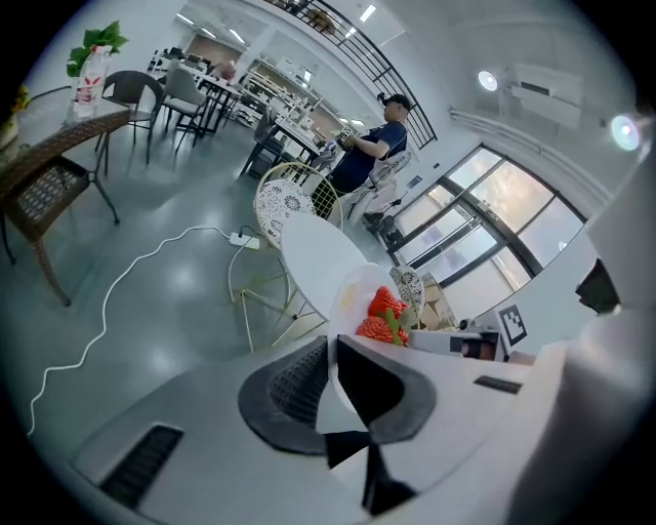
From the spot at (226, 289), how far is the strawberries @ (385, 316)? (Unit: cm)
95.4 cm.
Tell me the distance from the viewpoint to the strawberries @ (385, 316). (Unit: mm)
143 mm.
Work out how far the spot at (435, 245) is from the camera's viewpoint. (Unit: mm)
3473 mm.
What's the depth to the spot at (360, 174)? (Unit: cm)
113.4 cm.
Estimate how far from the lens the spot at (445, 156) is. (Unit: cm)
353.0 cm.
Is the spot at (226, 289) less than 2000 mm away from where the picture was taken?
Yes.
